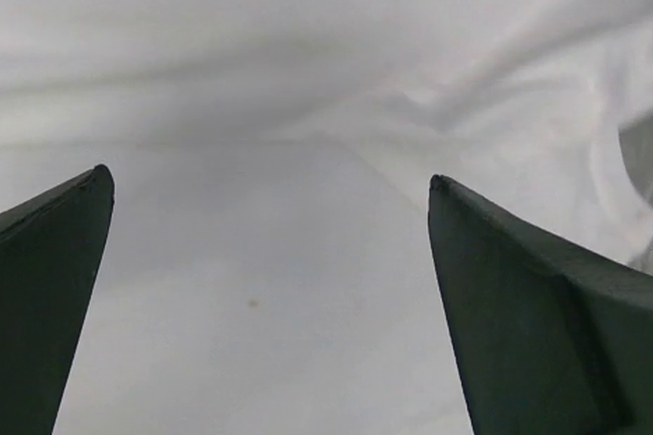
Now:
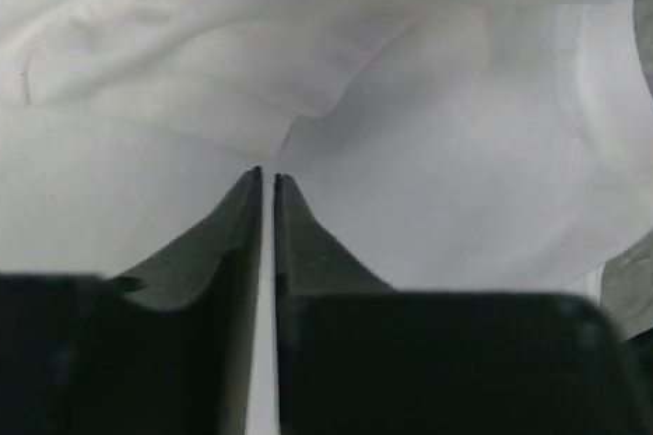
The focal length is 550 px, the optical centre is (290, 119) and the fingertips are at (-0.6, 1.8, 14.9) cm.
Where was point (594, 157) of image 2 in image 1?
[598, 215]
